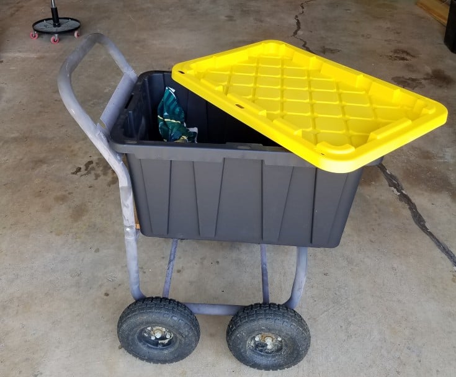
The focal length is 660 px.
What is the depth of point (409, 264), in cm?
259.8
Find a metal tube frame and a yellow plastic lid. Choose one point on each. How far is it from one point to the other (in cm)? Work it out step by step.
Metal tube frame: pixel (124, 177), depth: about 182.7 cm
Yellow plastic lid: pixel (312, 103), depth: about 188.2 cm
Gap across the image: about 56.6 cm
Depth gap = 188.2 - 182.7 = 5.5 cm
Total distance = sqrt(gap across the image^2 + depth gap^2) = sqrt(56.6^2 + 5.5^2) = 56.9 cm
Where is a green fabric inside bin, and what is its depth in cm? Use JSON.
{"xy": [174, 119], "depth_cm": 210.3}
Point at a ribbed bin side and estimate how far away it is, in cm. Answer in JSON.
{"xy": [225, 177], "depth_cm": 180.5}
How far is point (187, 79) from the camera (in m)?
1.903
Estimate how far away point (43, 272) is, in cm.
251.1
